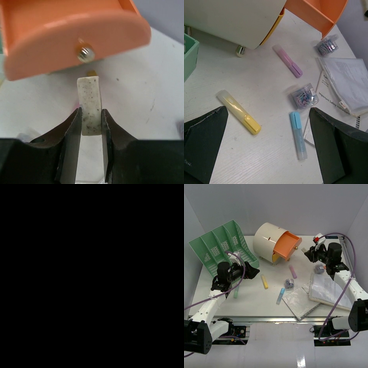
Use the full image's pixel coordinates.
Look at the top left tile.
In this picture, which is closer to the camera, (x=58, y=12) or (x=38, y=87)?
(x=58, y=12)

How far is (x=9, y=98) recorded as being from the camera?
1.314 feet

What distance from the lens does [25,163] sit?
1.72 inches

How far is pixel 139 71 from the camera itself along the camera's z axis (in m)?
0.437

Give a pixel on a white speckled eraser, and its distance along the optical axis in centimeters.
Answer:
(91, 101), 16.0 centimeters

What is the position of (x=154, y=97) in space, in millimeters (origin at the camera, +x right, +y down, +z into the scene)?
(165, 14, 404)

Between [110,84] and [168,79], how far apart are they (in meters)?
0.167

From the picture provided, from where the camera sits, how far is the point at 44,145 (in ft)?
0.211

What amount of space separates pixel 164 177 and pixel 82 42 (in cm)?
16.1

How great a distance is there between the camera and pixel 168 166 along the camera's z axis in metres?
0.029

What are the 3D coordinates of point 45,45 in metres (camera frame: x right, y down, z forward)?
(-0.047, -0.048, 0.160)

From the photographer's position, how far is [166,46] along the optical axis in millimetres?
479

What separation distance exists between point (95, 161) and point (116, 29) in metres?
0.278

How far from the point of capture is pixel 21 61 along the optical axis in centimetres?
17.3

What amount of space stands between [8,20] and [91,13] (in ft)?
0.476

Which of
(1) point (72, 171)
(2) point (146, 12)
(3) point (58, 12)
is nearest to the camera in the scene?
(1) point (72, 171)

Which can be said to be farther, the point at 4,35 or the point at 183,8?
the point at 183,8

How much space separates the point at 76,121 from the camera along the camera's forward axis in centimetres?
11.3

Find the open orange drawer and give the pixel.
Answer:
(71, 30)
